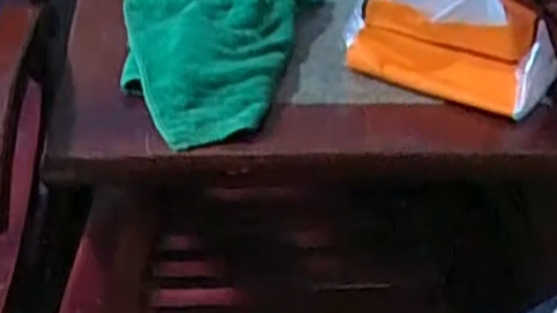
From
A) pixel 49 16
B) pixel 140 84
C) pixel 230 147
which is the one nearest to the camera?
pixel 230 147

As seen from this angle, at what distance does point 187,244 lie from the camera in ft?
3.45

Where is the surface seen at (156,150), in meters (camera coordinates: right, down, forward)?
(-0.089, -0.004, 0.610)

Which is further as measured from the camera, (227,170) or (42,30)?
(42,30)

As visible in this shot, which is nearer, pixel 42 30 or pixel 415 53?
pixel 415 53

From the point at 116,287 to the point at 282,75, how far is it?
0.785 feet

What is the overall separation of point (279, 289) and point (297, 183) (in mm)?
371

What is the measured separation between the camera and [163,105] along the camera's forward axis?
659mm

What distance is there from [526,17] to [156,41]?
0.32 m

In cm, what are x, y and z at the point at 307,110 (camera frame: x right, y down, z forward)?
(2.3, -3.7, 67.7)

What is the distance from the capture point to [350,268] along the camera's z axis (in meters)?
1.02

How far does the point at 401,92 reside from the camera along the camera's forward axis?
71.4 cm

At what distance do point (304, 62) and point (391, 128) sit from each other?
9.7cm

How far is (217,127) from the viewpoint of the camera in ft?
2.10

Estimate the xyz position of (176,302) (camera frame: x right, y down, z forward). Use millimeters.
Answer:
(-116, 165, 946)

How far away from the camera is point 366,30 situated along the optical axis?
2.309ft

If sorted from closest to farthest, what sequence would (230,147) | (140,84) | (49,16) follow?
(230,147) → (140,84) → (49,16)

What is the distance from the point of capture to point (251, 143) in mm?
619

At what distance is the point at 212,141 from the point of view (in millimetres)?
624

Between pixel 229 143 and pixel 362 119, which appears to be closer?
pixel 229 143

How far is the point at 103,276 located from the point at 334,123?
9.39 inches

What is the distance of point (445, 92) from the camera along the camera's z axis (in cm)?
73.1

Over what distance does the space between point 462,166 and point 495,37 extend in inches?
5.50
